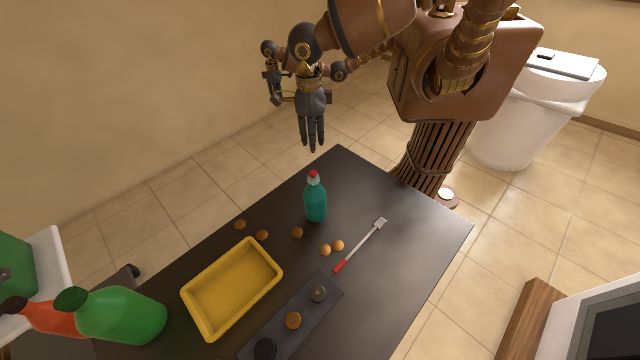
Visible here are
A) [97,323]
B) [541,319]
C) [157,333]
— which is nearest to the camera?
[97,323]

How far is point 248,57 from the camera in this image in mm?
2146

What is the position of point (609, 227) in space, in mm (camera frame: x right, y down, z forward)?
(2019, 331, 1611)

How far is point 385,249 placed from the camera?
2.431 feet

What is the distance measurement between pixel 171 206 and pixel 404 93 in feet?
6.198

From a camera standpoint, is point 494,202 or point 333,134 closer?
point 494,202

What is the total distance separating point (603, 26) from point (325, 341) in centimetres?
323.6

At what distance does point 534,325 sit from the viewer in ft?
3.842

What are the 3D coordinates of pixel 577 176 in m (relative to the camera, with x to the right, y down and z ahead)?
(2.136, -0.029, 1.917)

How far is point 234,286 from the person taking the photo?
0.679m

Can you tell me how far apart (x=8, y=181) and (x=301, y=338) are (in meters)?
2.146

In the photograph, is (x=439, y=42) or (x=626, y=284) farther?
(x=626, y=284)

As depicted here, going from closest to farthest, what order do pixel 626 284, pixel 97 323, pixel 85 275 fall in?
pixel 97 323
pixel 626 284
pixel 85 275

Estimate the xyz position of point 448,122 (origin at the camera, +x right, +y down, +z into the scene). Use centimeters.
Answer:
(51.0, -22.8, 91.8)

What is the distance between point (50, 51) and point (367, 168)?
1.888 m

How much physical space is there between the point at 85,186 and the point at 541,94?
330.3cm

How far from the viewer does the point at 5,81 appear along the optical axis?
1255 millimetres

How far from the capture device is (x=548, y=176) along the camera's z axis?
6.323 ft

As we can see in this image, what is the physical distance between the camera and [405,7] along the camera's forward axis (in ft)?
1.193

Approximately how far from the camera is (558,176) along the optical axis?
192.4 centimetres

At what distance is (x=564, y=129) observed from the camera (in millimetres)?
2314

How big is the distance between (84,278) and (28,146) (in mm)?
900

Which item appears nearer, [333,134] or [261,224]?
[261,224]
